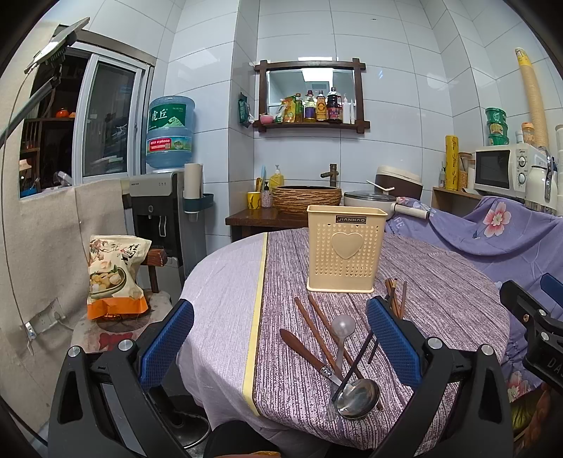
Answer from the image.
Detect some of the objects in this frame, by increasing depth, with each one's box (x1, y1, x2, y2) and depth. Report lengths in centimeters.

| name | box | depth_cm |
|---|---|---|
| wooden handled utensil | [279, 329, 341, 386] | 26.3 |
| beige plastic basket | [307, 205, 387, 293] | 36.5 |
| snack food bag | [87, 235, 151, 320] | 45.1 |
| blue water jug | [146, 95, 195, 169] | 87.1 |
| black water dispenser | [129, 169, 213, 284] | 93.7 |
| brown woven basin | [272, 186, 342, 212] | 103.8 |
| snack food bag | [283, 96, 296, 123] | 123.5 |
| wood framed mirror | [253, 58, 370, 134] | 126.0 |

